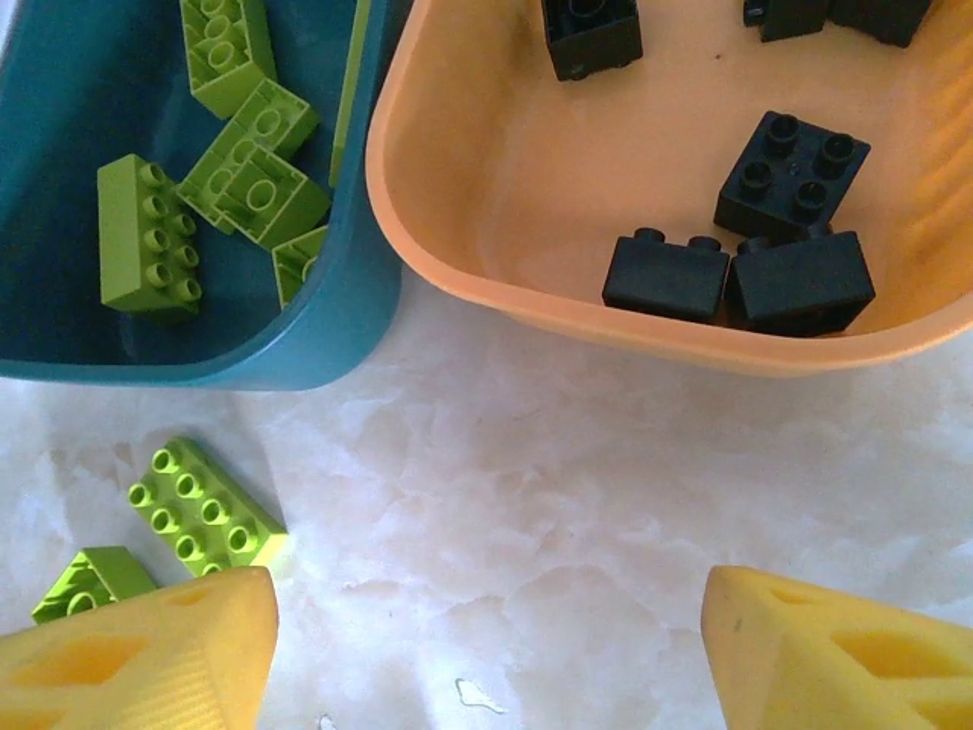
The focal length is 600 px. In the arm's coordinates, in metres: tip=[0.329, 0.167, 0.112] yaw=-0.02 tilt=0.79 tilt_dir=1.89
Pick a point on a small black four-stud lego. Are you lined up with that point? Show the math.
Small black four-stud lego: at (657, 277)
Going straight down, the gripper lands at: (590, 571)
Error right in the image ≈ 0.028 m
Error up in the image ≈ 0.080 m
Image right, in the arm's axes = (cos(yaw), sin(yaw)) = (cos(-0.02), sin(-0.02)) = (1.000, -0.020)
Image up, in the arm's axes = (-sin(yaw), cos(yaw)) = (0.020, 1.000)
Move = error right * image right + error up * image up = 0.028 * (1.000, -0.020) + 0.080 * (0.020, 1.000) = (0.030, 0.079) m
New position = tip + move = (0.329, 0.167) + (0.030, 0.079) = (0.359, 0.246) m
Distance to move = sqrt(0.030^2 + 0.079^2) = 0.085 m
Lined up (within 0.02 m)? 0.085 >= 0.02, so no
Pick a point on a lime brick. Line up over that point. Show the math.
Lime brick: at (190, 502)
Going straight down, the gripper lands at: (590, 571)
Error right in the image ≈ -0.145 m
Error up in the image ≈ 0.023 m
Image right, in the arm's axes = (cos(yaw), sin(yaw)) = (cos(-0.02), sin(-0.02)) = (1.000, -0.020)
Image up, in the arm's axes = (-sin(yaw), cos(yaw)) = (0.020, 1.000)
Move = error right * image right + error up * image up = -0.145 * (1.000, -0.020) + 0.023 * (0.020, 1.000) = (-0.145, 0.026) m
New position = tip + move = (0.329, 0.167) + (-0.145, 0.026) = (0.184, 0.193) m
Distance to move = sqrt((-0.145)^2 + 0.026^2) = 0.147 m
Lined up before the move (within 0.02 m)? 0.147 >= 0.02, so no
